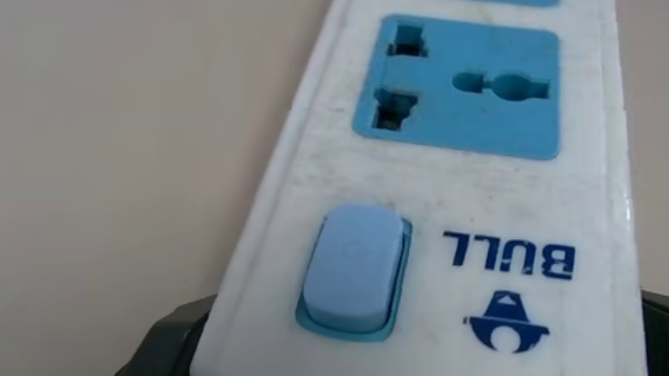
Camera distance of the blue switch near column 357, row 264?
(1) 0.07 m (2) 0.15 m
1

